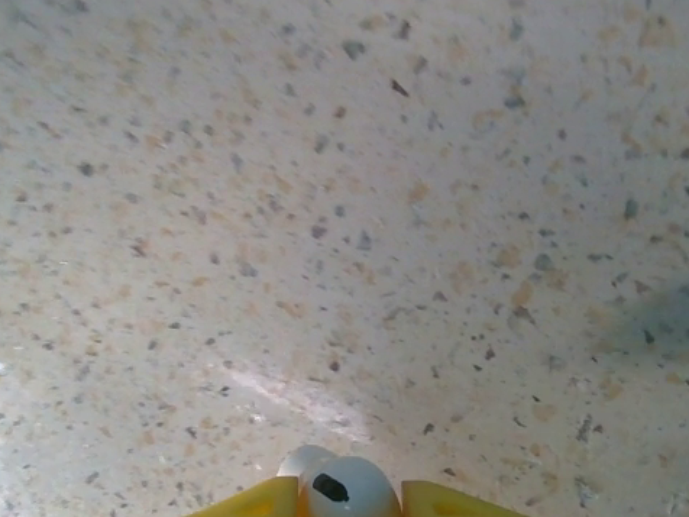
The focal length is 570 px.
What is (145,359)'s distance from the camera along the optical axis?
0.433 feet

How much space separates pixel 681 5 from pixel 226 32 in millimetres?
82

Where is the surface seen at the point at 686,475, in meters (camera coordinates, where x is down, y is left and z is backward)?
(0.036, -0.056, -0.090)

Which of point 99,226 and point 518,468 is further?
point 99,226

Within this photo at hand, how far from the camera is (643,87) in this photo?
0.091m

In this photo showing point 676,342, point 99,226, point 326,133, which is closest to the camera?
point 676,342

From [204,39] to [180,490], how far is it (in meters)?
0.101

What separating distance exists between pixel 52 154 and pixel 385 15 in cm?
8.8

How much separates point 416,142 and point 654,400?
0.060m

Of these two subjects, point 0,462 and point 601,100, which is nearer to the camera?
point 601,100

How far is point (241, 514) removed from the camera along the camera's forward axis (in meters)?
0.075

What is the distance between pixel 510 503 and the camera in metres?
0.101

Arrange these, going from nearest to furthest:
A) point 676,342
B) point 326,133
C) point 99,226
point 676,342 < point 326,133 < point 99,226

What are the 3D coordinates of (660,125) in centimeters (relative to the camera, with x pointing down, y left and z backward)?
(-2.1, -5.0, -9.0)

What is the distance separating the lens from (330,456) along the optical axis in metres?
0.106

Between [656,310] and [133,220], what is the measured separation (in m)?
0.108

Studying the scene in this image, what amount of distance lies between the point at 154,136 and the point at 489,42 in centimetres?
7.4

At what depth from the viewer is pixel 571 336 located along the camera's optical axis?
3.78 inches

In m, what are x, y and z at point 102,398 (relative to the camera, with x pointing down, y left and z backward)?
(0.035, 0.060, -0.138)

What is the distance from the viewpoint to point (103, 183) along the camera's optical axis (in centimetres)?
13.4

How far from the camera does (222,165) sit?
0.122 meters

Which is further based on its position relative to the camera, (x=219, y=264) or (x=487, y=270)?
(x=219, y=264)

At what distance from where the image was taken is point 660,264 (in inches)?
3.56
